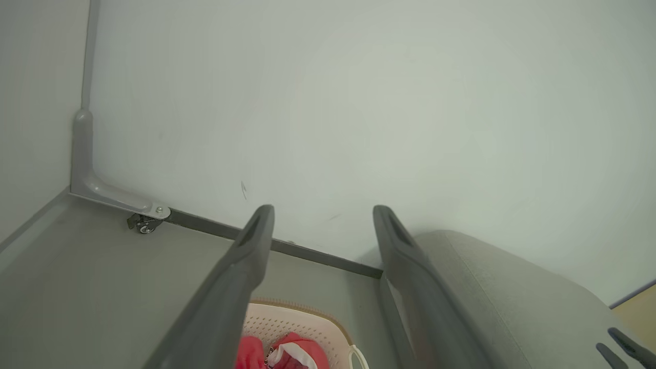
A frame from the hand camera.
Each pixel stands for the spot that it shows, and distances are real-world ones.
[INFO] pixel (324, 336) → pixel (578, 31) length: 848 mm
[INFO] camera range to pixel (303, 104): 547 mm
[INFO] measured distance pixel (212, 74) to pixel (139, 326): 511 mm
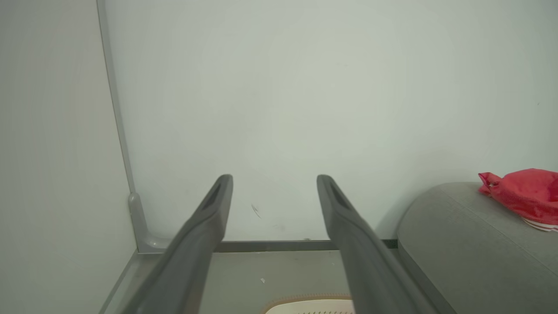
[INFO] pixel (421, 285) → pixel (277, 200) length: 520 mm
[INFO] camera range to pixel (219, 212): 82 mm
[INFO] measured distance pixel (326, 164) to pixel (363, 289): 601 mm
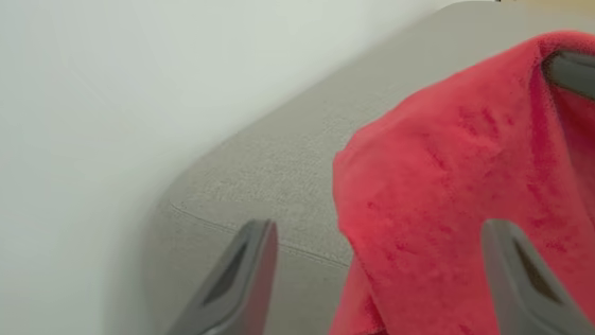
[INFO] pixel (189, 223) → pixel (186, 171) length: 121 mm
[INFO] camera range to pixel (381, 72): 843 mm
[INFO] measured distance pixel (66, 325) to pixel (520, 316): 635 mm
